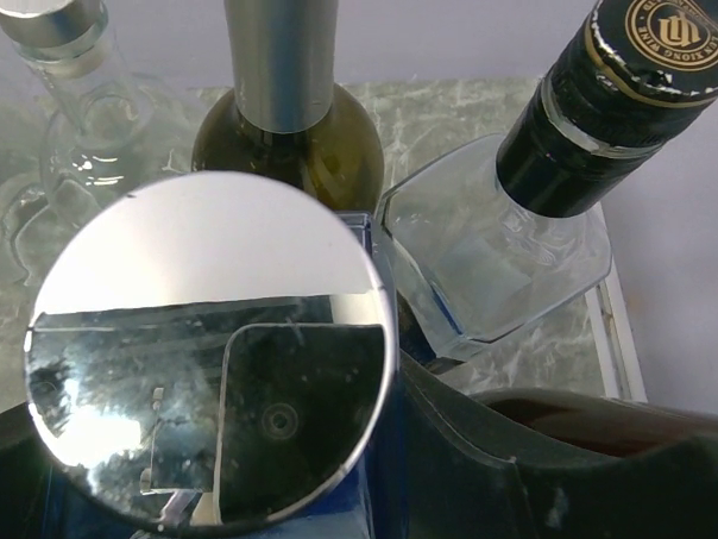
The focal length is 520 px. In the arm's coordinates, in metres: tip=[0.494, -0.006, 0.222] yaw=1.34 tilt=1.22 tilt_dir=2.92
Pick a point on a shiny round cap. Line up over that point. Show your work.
Shiny round cap: at (211, 344)
Going straight down, the gripper lands at: (265, 348)
Error right in the picture: about -0.003 m
Error up in the picture: about -0.015 m
Picture right, in the arm's axes = (cos(yaw), sin(yaw)) = (cos(1.34), sin(1.34)) = (0.229, 0.973)
Picture up, in the arm's axes = (-sin(yaw), cos(yaw)) = (-0.973, 0.229)
Move = error right * picture right + error up * picture up = -0.003 * (0.229, 0.973) + (-0.015) * (-0.973, 0.229) = (0.014, -0.006) m
New position = tip + move = (0.494, -0.006) + (0.014, -0.006) = (0.508, -0.012) m
Length of the move = sqrt(0.014^2 + (-0.006)^2) = 0.015 m
Lined up already (within 0.02 m)? 0.015 < 0.02, so yes
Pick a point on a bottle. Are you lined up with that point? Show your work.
Bottle: at (288, 130)
Going straight down, the gripper lands at: (265, 348)
Error right in the picture: about 0.007 m
Error up in the picture: about 0.061 m
Picture right, in the arm's axes = (cos(yaw), sin(yaw)) = (cos(1.34), sin(1.34)) = (0.229, 0.973)
Picture up, in the arm's axes = (-sin(yaw), cos(yaw)) = (-0.973, 0.229)
Move = error right * picture right + error up * picture up = 0.007 * (0.229, 0.973) + 0.061 * (-0.973, 0.229) = (-0.058, 0.021) m
New position = tip + move = (0.494, -0.006) + (-0.058, 0.021) = (0.436, 0.015) m
Length of the move = sqrt((-0.058)^2 + 0.021^2) = 0.062 m
Lined up (within 0.02 m)? 0.062 >= 0.02, so no
